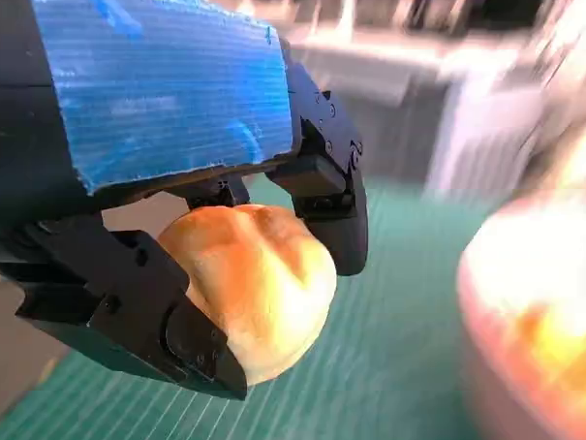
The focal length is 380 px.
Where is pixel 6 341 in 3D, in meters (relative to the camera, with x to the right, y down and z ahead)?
(-0.184, 0.078, 0.242)

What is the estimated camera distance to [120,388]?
219 millimetres

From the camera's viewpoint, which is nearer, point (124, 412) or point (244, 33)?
point (244, 33)

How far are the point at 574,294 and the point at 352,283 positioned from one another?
150mm

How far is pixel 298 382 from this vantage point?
0.751 ft

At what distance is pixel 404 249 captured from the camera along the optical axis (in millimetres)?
360

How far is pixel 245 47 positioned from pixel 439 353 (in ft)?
0.796

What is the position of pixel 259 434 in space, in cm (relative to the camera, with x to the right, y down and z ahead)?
(-1.8, 11.4, 19.9)

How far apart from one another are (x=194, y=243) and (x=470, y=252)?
143mm

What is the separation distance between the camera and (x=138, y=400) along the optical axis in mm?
213

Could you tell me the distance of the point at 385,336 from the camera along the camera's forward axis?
0.264m

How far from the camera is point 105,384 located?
0.220 meters

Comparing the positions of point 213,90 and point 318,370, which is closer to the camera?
point 213,90

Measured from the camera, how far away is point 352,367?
240 millimetres

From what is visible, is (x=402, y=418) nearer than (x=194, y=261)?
No

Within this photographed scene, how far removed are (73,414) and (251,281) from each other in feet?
0.549

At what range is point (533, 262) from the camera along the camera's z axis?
224 millimetres

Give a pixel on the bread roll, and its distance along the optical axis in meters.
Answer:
[252, 289], 0.109 meters
